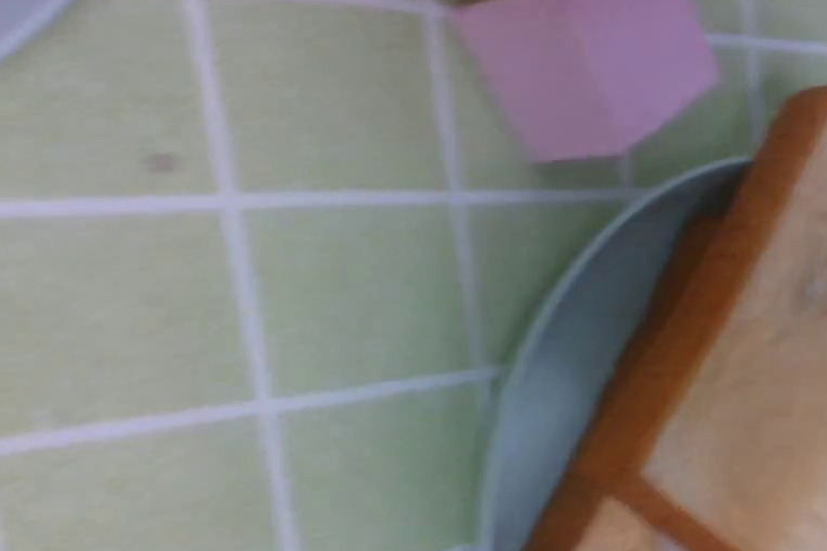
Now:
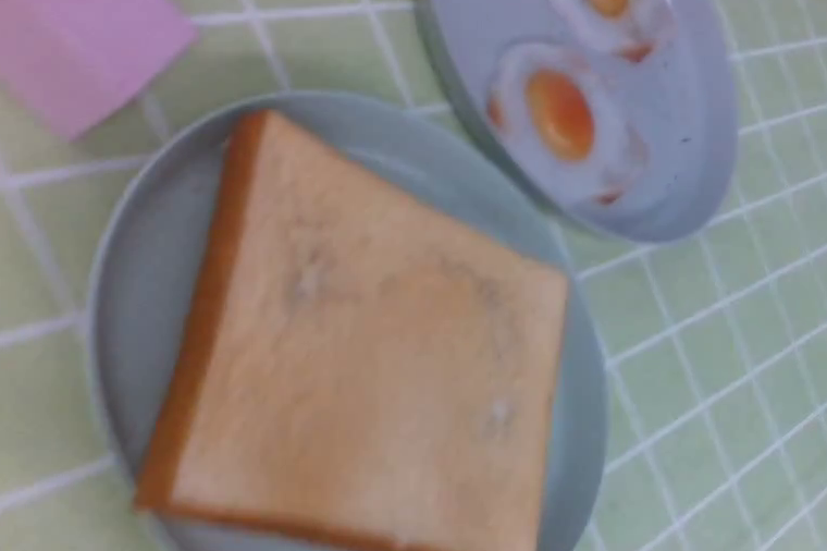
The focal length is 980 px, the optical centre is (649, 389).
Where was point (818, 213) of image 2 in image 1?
out of view
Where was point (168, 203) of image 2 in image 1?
[615, 262]
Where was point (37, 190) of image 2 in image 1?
[484, 214]
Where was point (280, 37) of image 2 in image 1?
[772, 70]
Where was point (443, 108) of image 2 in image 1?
out of view
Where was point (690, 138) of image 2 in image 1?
out of view
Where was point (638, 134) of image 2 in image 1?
out of view
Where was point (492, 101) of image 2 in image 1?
out of view
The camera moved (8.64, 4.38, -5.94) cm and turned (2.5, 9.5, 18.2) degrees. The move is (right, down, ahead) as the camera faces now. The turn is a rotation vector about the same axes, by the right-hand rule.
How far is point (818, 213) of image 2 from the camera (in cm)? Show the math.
In image 1: out of view, so can't triangulate
Estimated depth ≈ 57.2 cm
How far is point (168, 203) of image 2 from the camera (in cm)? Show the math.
In image 1: (615, 262)
Lens distortion: small
With the camera's turn undone = (615, 262) rotated by (-2.5, -9.5, -18.2) degrees = (421, 345)
Shift in x = 421 - 168 = 253 px
Pixels from centre = 421 - 649 = -228 px
Depth = (focal length × move right - pixels from centre × move ahead) / shift = (980 × 8.64 - (-228) × (-5.94)) / 253 = (8467.2 - 1354.32) / 253 = 7112.88 / 253 = 28.1 cm
